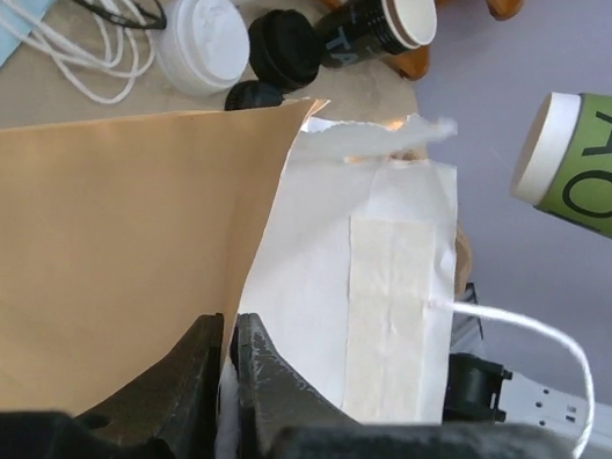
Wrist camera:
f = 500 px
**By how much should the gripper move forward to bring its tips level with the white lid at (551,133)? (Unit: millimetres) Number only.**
124

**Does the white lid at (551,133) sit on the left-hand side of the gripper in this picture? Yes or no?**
No

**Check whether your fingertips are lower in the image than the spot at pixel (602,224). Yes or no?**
Yes

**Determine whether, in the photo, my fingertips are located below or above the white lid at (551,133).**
Below

